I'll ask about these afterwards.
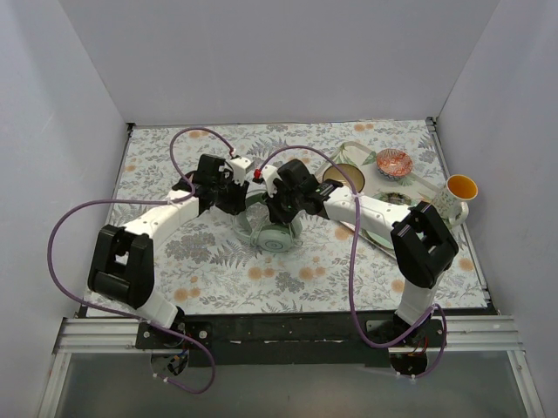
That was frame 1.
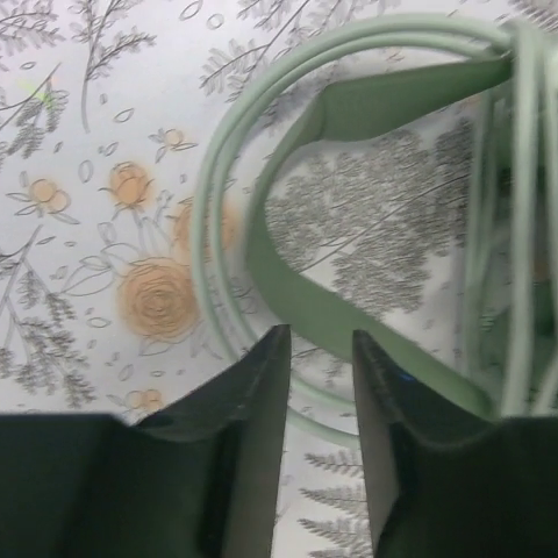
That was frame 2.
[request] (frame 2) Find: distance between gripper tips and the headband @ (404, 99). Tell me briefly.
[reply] approx 105 mm
